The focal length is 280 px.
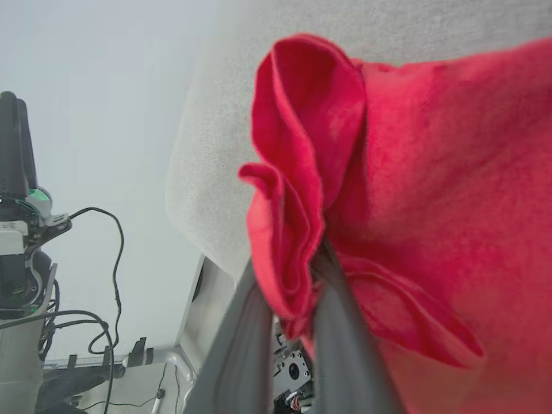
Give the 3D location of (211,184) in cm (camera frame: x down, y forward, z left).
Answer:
(-3.0, 36.7, 8.3)

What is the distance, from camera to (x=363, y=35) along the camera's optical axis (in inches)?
7.89

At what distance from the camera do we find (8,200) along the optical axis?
22.6 cm

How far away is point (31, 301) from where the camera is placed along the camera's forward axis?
0.251m

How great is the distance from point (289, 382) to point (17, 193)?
0.433 m

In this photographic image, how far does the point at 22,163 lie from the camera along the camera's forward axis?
0.759 ft

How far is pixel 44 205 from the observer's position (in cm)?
25.3

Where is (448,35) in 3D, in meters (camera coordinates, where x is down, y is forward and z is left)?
(-0.096, 0.149, -0.096)

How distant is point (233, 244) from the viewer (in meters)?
0.303

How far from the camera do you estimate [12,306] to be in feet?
0.803

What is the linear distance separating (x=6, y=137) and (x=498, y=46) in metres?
0.336

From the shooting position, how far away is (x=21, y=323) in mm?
257

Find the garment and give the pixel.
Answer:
(497, 202)
